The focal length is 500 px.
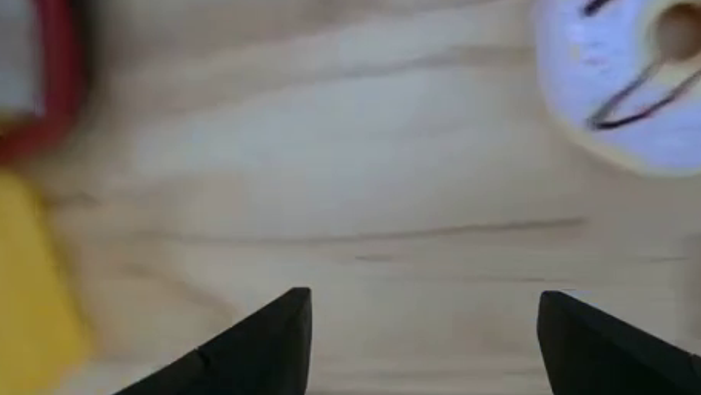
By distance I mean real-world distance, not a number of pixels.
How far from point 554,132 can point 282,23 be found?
0.364 ft

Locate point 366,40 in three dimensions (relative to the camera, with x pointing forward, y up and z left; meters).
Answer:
(0.191, 0.059, -0.006)

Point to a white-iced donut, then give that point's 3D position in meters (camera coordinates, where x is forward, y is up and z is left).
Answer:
[687,51], at (0.140, 0.042, -0.098)

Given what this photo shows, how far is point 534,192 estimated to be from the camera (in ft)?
0.598

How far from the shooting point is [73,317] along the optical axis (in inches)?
9.41

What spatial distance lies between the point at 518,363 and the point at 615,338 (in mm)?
128

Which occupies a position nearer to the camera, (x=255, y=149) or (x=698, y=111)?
(x=698, y=111)

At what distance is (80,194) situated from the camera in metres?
0.238

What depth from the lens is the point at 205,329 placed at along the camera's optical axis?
233 mm

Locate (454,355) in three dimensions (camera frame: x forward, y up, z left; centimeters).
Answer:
(20.1, -6.6, -4.3)

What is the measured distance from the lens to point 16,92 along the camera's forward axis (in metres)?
0.213

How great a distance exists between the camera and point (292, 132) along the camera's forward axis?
0.672 feet

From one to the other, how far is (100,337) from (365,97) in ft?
0.581

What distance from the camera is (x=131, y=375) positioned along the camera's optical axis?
249mm

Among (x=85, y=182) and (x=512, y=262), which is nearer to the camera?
(x=512, y=262)

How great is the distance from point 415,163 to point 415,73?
0.034 m

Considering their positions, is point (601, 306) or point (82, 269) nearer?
point (601, 306)

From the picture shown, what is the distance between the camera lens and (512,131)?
0.594ft
